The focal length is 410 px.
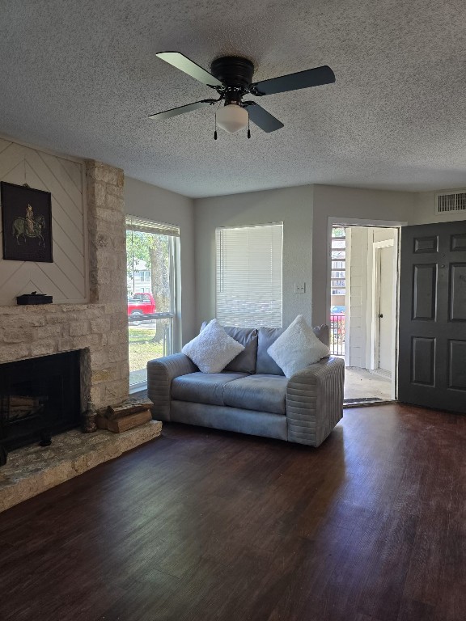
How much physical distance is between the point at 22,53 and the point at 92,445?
2653 millimetres

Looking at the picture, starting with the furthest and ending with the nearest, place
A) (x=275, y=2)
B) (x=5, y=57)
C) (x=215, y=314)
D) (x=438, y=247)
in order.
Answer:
(x=215, y=314) > (x=438, y=247) > (x=5, y=57) > (x=275, y=2)

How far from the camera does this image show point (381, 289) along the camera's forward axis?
6.41 meters

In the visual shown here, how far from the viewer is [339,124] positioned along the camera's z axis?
290cm

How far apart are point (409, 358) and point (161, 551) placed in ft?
12.1

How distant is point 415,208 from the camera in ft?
16.5

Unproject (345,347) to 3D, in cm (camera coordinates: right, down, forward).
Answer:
(190, 62, 688)

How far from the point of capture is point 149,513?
247 cm

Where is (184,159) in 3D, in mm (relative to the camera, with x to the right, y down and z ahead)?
(-440, -1380, 3705)

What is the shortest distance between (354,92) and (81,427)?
3.36 metres

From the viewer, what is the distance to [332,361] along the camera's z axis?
3.84 metres

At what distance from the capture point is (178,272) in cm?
522

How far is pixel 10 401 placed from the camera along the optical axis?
316cm

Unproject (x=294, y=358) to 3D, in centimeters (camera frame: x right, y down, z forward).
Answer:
(58, 45, 381)

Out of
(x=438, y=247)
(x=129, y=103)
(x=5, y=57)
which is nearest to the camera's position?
(x=5, y=57)

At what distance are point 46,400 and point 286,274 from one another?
2.90 meters

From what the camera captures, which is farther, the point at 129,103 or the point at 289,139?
the point at 289,139

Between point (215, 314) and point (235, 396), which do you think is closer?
point (235, 396)

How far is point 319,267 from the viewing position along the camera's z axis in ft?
15.5

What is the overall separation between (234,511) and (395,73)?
268 centimetres

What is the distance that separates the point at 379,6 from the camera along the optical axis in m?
1.64

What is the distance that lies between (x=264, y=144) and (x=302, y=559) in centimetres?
289

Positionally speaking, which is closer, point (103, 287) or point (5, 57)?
point (5, 57)
